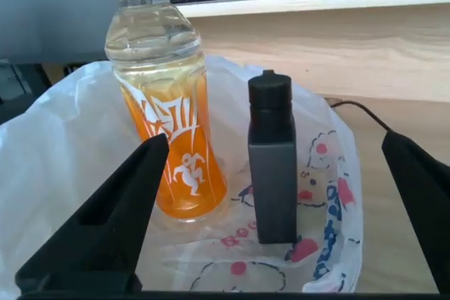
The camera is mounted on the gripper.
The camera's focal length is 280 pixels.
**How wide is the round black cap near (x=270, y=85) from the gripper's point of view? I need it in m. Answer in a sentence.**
A gripper closing on the round black cap near (x=270, y=85) needs an opening of about 0.030 metres.

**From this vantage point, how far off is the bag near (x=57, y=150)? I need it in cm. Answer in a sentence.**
Relative to the camera, the bag near (x=57, y=150) sits at a depth of 20.5 centimetres.

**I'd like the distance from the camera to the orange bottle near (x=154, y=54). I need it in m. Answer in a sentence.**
The camera is separated from the orange bottle near (x=154, y=54) by 0.179 metres.

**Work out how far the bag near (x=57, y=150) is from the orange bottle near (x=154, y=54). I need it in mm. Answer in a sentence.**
Measured point to point, the bag near (x=57, y=150) and the orange bottle near (x=154, y=54) are 107 millimetres apart.

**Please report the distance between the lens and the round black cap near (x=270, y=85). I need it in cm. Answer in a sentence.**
Measured from the camera, the round black cap near (x=270, y=85) is 19.2 centimetres away.

